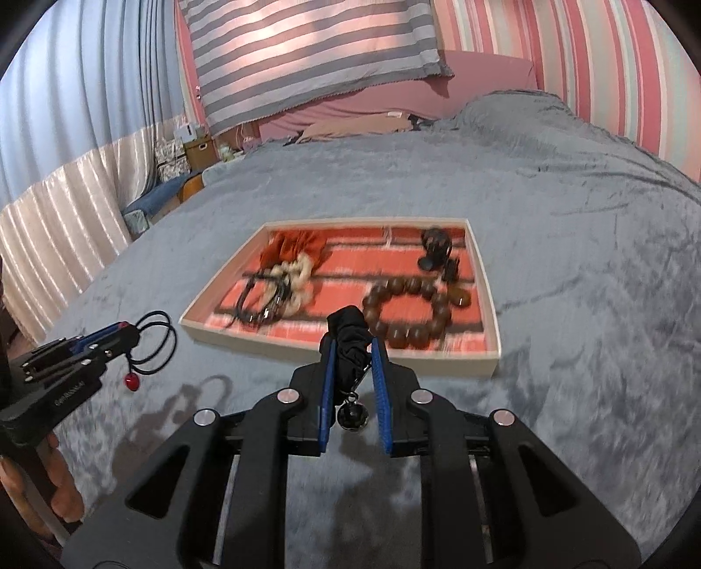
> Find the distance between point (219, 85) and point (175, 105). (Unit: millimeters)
577
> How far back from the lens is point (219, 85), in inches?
56.3
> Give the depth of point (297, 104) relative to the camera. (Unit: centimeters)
150.8
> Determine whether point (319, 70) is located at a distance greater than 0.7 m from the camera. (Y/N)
Y.
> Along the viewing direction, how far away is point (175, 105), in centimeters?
160.5
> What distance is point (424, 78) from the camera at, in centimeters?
131.6
